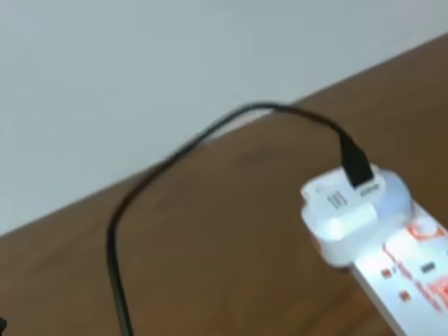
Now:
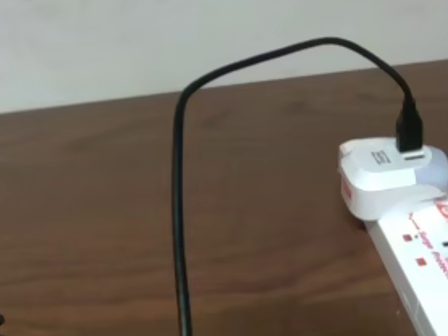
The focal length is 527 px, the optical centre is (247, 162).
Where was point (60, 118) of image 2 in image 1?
[30, 236]
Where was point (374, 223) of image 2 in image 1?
[351, 265]
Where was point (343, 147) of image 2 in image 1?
[304, 192]
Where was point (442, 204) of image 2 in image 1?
[412, 225]
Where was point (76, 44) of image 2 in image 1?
[24, 159]
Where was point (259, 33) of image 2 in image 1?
[197, 93]
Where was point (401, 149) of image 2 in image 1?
[354, 184]
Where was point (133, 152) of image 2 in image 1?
[107, 252]
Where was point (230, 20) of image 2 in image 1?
[165, 90]
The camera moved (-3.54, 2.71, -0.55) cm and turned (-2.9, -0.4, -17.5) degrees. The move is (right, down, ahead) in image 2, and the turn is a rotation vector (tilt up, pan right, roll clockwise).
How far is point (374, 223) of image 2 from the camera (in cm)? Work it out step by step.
In image 1: (351, 265)
Lens distortion: small
Without the rotation = (351, 265) rotated by (2.9, 0.4, 17.5) degrees = (322, 265)
Disparity in x = 322 - 374 = -52 px
Pixels from centre = 322 - 247 = 75 px
Depth = (focal length * move right - pixels from centre * move ahead) / disparity = (527 * (-3.54) - 75 * (-0.55)) / (-52) = (-1865.58 - (-41.25)) / (-52) = -1824.33 / (-52) = 35.1 cm
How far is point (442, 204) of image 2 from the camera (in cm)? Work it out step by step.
In image 1: (412, 225)
Lens distortion: small
Without the rotation = (412, 225) rotated by (2.9, 0.4, 17.5) degrees = (392, 246)
Disparity in x = 392 - 442 = -50 px
Pixels from centre = 392 - 247 = 145 px
Depth = (focal length * move right - pixels from centre * move ahead) / disparity = (527 * (-3.54) - 145 * (-0.55)) / (-50) = (-1865.58 - (-79.75)) / (-50) = -1785.83 / (-50) = 35.7 cm
